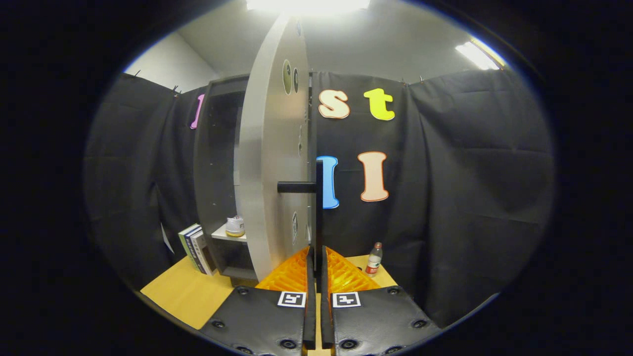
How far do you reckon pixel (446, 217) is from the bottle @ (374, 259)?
16.9 in
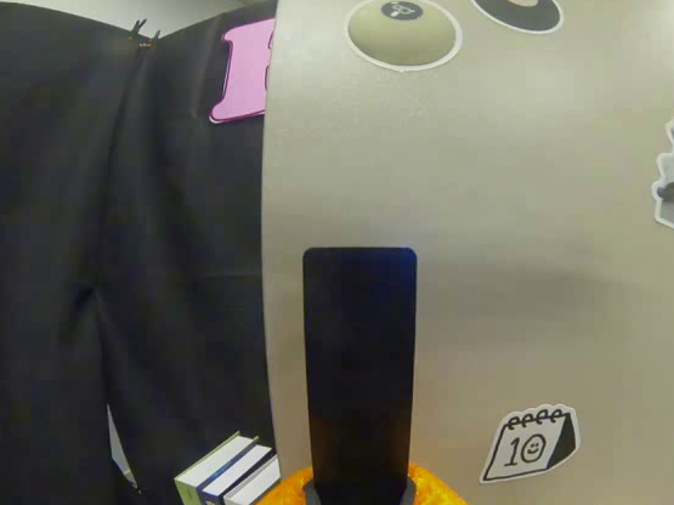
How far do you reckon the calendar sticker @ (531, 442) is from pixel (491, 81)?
6.2 in
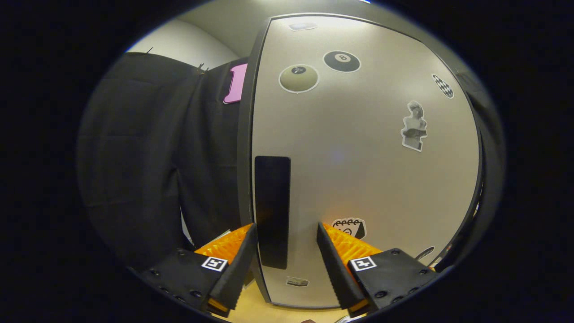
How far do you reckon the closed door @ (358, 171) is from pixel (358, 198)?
1.1 in
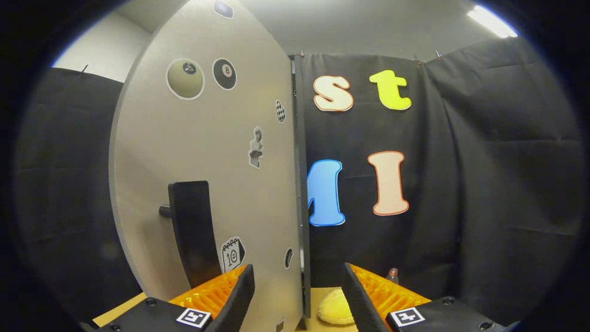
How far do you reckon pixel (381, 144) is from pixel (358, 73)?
15.3 in
